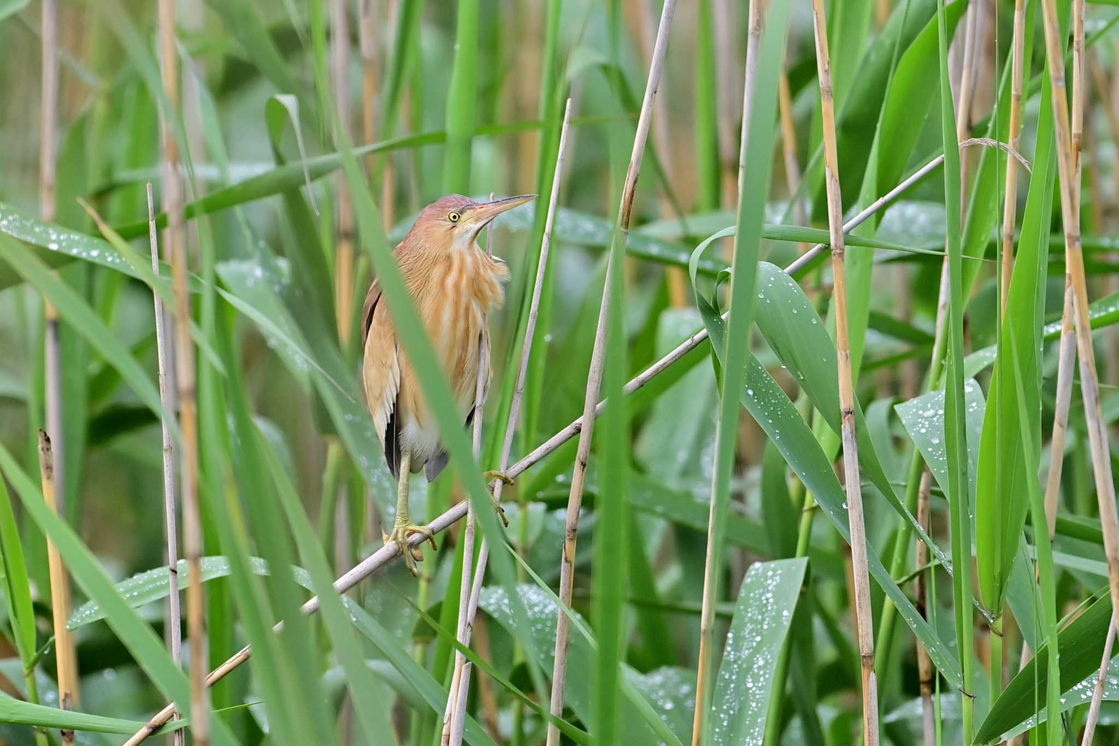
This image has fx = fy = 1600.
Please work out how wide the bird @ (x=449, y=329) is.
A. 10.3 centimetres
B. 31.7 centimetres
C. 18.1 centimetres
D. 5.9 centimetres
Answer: A
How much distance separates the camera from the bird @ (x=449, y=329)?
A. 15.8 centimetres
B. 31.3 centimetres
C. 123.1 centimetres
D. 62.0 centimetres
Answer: C
